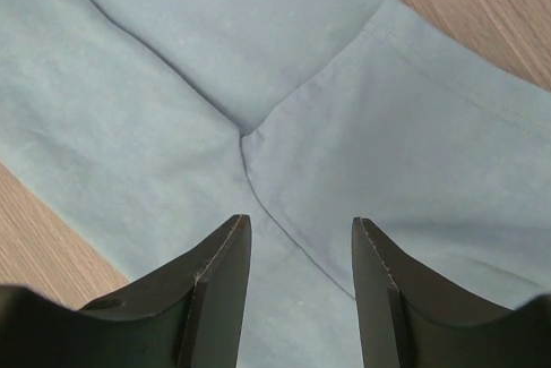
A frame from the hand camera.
[request] How much do the fingers need to go left or right to get in line with the cloth at pixel (175, 67)? I need it in cm. Tell me briefly.
[reply] 8.0 cm left, approximately.
[request] Along the gripper's pointing direction, how far is the fingertip plane from the cloth at pixel (175, 67)? I need it in cm. Tell me briefly.
[reply] Something like 14.7 cm.
